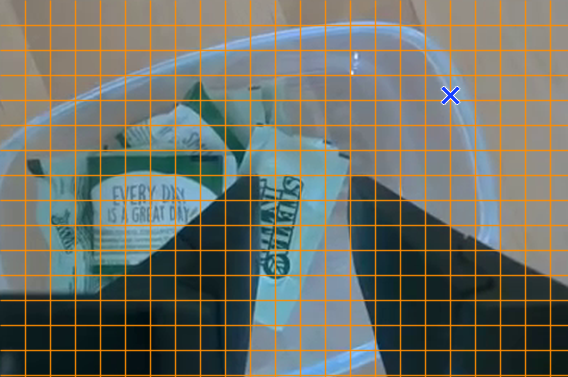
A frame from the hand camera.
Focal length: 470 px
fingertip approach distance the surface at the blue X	1.4 inches
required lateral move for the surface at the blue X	right
